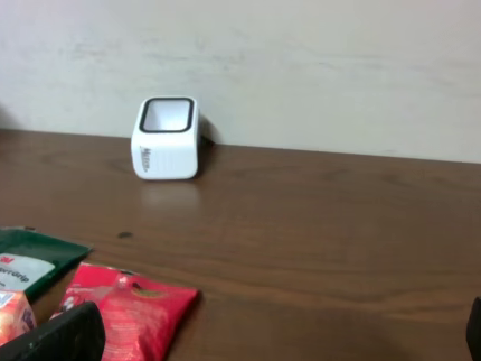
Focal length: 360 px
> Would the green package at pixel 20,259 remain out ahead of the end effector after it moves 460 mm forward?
Nope.
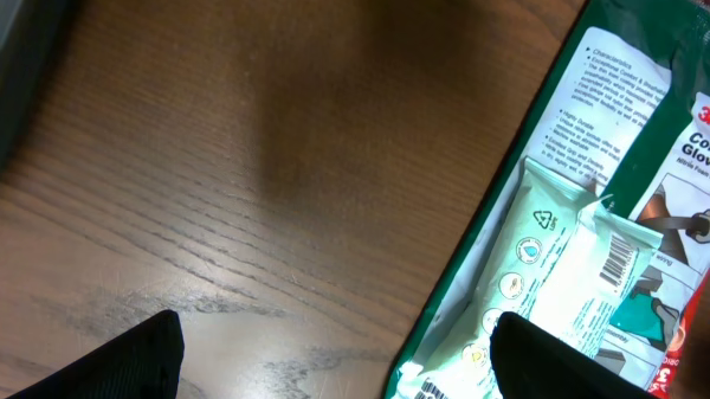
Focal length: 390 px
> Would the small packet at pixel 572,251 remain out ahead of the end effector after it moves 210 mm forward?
Nope.
